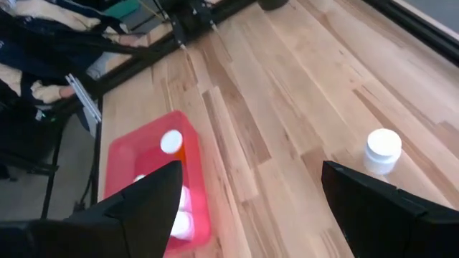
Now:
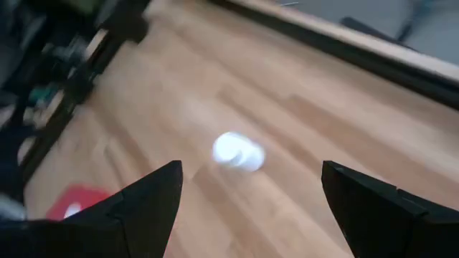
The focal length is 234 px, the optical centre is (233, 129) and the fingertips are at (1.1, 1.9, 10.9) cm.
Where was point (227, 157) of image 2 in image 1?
[381, 153]
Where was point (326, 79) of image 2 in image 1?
out of view
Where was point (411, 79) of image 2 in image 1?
out of view
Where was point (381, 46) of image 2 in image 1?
out of view
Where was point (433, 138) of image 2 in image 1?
out of view
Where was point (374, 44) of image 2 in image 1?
out of view
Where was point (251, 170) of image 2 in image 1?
[379, 172]
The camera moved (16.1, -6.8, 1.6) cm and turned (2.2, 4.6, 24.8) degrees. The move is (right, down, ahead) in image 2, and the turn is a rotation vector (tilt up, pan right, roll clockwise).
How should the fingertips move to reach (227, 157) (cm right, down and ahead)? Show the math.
In image 1: (381, 153)
Lens distortion: small
Corrected for the turn = (381, 153) rotated by (-2.2, -4.6, -24.8) degrees = (355, 103)
Shift in x = 355 - 227 = 128 px
Pixels from centre = 355 - 233 = 122 px
Depth = (focal length * move right - pixels from centre * move ahead) / shift = (234 * 16.1 - 122 * 1.6) / 128 = (3767.4 - 195.2) / 128 = 3572.2 / 128 = 27.9 cm
Right of the camera = (x - centre x) * depth / focal length = (227 - 233) * 27.9 / 234 = -0.7 cm
Down from the camera = (y - centre y) * depth / focal length = (157 - 129) * 27.9 / 234 = 3.3 cm
Offset = (right, down, depth) - fingertips = (-0.7, 3.3, 27.9) - (1.1, 1.9, 10.9) = (-1.8, 1.4, 17.0) cm
Between the fingers? no
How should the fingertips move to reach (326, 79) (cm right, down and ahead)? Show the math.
In image 1: out of view, so can't triangulate
Estimated depth: about 31.3 cm
Right of the camera: about 12.6 cm
Down from the camera: about -6.7 cm
Offset = (right, down, depth) - fingertips = (12.6, -6.7, 31.3) - (1.1, 1.9, 10.9) = (11.5, -8.6, 20.4) cm
Between the fingers? no
